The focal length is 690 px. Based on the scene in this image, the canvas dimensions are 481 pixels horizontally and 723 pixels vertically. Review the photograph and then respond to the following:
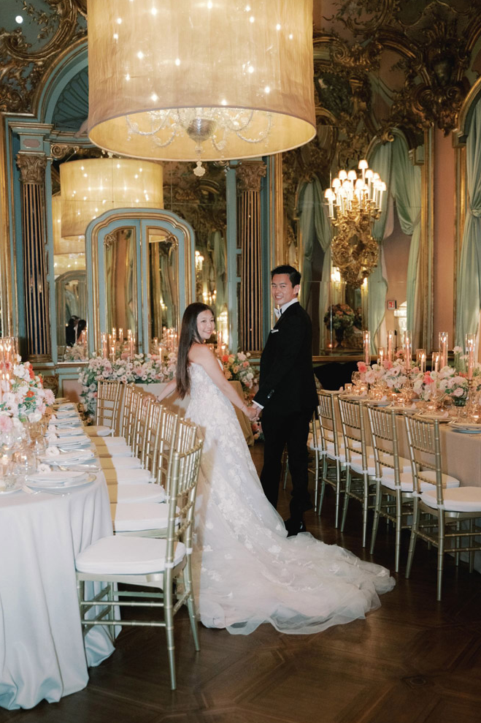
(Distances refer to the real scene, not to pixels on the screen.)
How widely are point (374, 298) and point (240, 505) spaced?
23.8 feet

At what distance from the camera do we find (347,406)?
5.35 metres

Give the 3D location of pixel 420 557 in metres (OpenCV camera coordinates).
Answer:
(1.22, 1.33, 4.71)

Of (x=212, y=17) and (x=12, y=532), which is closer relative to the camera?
(x=12, y=532)

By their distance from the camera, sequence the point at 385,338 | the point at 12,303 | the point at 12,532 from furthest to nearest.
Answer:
1. the point at 385,338
2. the point at 12,303
3. the point at 12,532

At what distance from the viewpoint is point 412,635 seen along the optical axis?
3488 mm

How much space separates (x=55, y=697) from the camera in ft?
9.38

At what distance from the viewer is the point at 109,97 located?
3672mm

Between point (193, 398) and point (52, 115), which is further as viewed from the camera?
point (52, 115)

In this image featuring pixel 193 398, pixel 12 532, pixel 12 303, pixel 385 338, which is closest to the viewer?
pixel 12 532

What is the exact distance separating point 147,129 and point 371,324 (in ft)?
23.8

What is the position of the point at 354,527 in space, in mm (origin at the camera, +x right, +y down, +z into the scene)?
(902, 1313, 5500)

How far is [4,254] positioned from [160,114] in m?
5.78

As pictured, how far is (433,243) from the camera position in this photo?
36.1ft

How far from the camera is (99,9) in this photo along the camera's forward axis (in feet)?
12.4

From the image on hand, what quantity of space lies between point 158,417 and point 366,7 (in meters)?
8.55

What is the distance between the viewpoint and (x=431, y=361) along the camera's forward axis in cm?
1100

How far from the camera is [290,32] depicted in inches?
149

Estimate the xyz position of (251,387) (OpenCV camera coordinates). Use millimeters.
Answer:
(154, 370, 9766)

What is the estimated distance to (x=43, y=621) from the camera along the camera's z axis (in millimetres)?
2835

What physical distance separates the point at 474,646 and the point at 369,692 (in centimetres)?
72

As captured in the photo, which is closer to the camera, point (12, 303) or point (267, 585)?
point (267, 585)

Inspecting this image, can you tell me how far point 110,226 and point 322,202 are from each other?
10.9 ft
